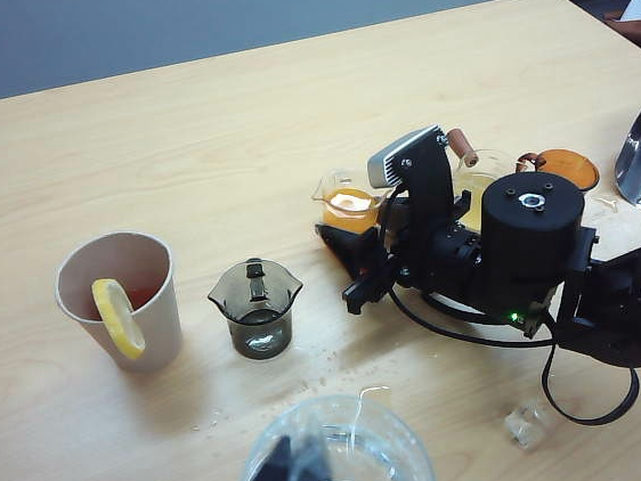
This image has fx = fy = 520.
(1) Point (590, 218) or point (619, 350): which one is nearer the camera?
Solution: Point (619, 350)
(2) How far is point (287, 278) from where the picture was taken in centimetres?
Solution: Around 39.8 centimeters
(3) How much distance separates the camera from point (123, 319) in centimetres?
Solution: Around 31.4 centimeters
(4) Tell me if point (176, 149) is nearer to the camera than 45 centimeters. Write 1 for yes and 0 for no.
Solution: 0
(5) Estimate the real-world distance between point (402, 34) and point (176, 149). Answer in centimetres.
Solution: Around 38.6 centimeters
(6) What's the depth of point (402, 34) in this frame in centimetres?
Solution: Around 76.1 centimeters
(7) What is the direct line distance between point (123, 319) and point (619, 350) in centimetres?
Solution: Around 29.7 centimeters
